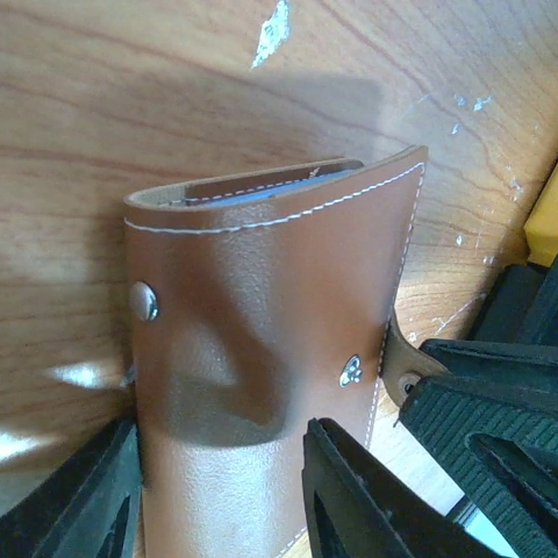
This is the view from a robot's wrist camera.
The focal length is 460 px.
(1) Which way and how far, on each of its three axes, should the hand travel to reach the brown cover at x=274, y=287 in centimeters? Spell it out.
Solution: one centimetre right, four centimetres up, zero centimetres back
